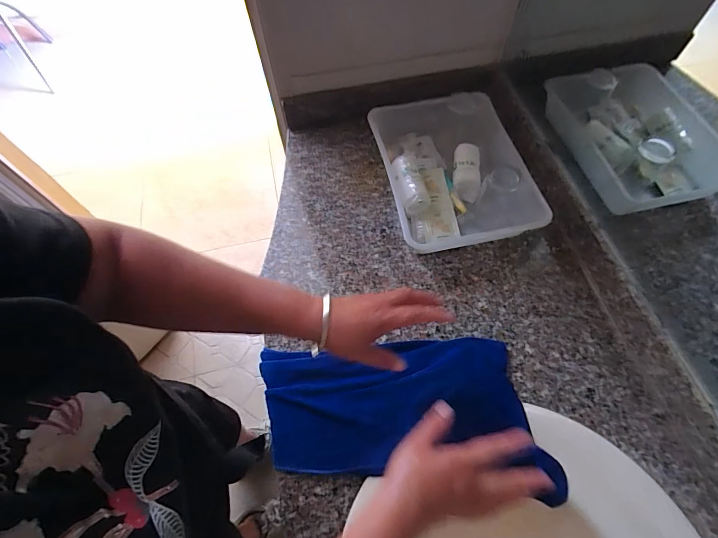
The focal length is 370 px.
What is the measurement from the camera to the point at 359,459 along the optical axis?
47.3 centimetres

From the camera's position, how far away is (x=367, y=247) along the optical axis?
0.630 meters

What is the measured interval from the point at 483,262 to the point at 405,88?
14.88 inches

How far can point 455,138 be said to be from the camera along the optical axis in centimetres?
72.0

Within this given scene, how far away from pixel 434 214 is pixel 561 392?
0.327 meters

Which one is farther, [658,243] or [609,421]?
[658,243]

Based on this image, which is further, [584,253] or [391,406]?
[584,253]

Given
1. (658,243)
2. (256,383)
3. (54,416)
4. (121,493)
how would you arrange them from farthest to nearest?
1. (256,383)
2. (658,243)
3. (121,493)
4. (54,416)

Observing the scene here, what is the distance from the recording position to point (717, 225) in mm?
620

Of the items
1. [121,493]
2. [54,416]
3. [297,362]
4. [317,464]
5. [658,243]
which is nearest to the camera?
[54,416]

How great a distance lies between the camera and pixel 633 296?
51.4 cm

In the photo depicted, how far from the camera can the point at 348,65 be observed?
0.679 meters

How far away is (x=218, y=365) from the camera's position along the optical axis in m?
1.249

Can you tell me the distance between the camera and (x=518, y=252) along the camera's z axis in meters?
0.615

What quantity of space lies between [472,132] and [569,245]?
0.884ft

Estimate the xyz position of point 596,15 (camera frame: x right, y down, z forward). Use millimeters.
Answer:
(461, -491, 721)

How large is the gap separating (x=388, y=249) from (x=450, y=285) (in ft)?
0.385

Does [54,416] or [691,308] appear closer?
[54,416]

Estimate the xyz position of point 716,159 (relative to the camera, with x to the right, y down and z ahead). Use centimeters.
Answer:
(60.0, -18.4, 62.5)

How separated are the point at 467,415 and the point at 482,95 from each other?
1.764 ft

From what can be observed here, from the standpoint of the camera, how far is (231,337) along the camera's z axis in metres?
1.277

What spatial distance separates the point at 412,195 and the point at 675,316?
430mm

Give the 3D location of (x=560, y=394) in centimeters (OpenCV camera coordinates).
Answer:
(27.7, 17.3, 51.1)
